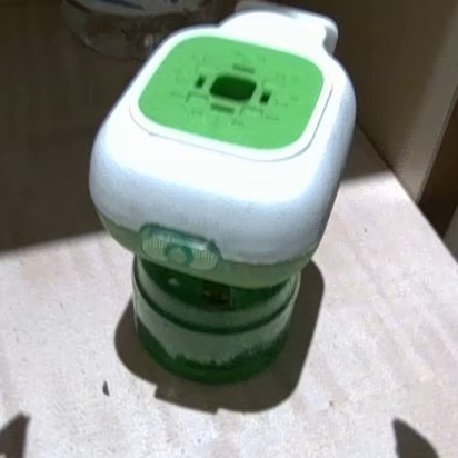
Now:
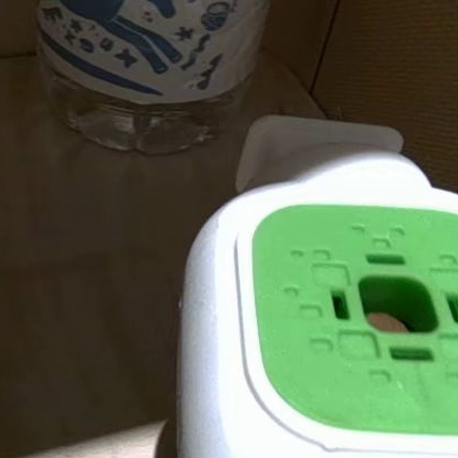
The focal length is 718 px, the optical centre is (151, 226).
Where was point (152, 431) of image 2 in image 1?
hidden
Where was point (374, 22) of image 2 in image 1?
out of view
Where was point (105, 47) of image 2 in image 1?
out of view
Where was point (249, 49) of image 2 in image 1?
out of view
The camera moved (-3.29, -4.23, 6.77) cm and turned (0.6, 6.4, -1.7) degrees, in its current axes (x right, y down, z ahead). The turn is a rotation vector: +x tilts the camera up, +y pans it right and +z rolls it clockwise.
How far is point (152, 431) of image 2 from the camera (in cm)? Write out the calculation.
Same point in image 1: hidden, so can't triangulate
Depth by eye ≈ 15.7 cm
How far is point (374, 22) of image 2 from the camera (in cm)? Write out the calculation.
Same point in image 1: out of view, so can't triangulate
Depth by eye ≈ 21.1 cm
